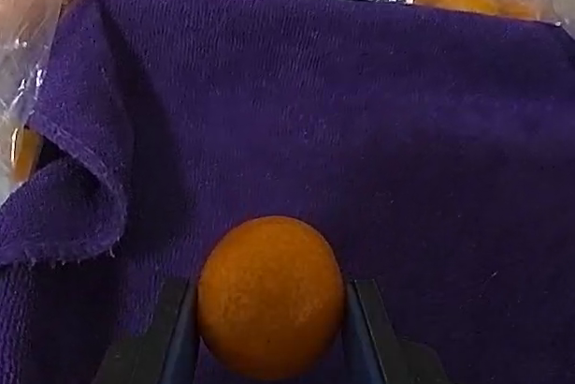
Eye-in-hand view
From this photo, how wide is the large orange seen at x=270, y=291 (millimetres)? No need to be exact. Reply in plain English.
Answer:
The large orange seen at x=270, y=291 has a width of 29 millimeters.
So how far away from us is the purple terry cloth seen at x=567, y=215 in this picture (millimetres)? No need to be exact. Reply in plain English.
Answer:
The purple terry cloth seen at x=567, y=215 sits 185 millimeters from the camera.
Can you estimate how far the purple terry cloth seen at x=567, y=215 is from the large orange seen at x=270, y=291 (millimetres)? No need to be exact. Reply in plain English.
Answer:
A string stretched from the large orange seen at x=270, y=291 to the purple terry cloth seen at x=567, y=215 would measure 131 millimeters.
